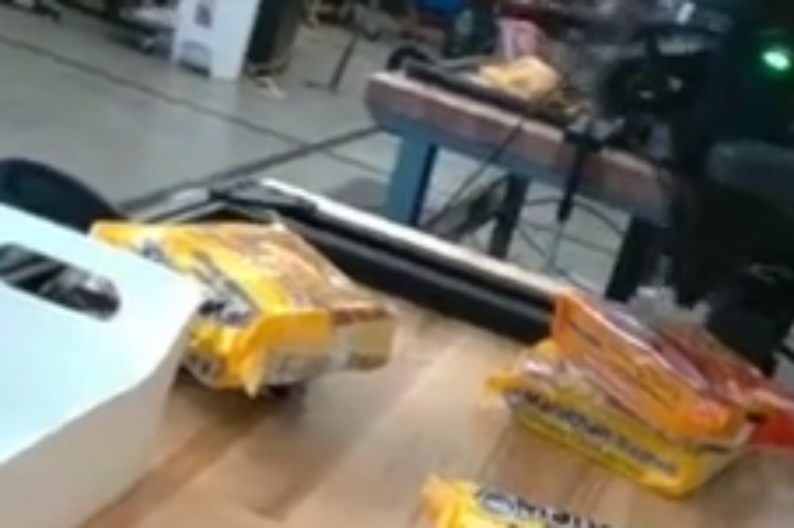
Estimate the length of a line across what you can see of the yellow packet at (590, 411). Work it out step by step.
True size ≈ 12.6 cm
Endpoints: (510, 371), (717, 474)
Size in pixels = √((717 − 510)² + (474 − 371)²) = 231 px
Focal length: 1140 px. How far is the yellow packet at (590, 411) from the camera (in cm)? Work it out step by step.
Distance = focal length × true size / size in pixels = 1140 × 12.6 / 231 = 62.2 cm
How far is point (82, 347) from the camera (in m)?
0.46
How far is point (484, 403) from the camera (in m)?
0.65
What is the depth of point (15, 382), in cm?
47.0
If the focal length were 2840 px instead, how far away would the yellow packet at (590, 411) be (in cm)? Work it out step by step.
Distance = focal length × true size / size in pixels = 2840 × 12.6 / 231 = 154.9 cm
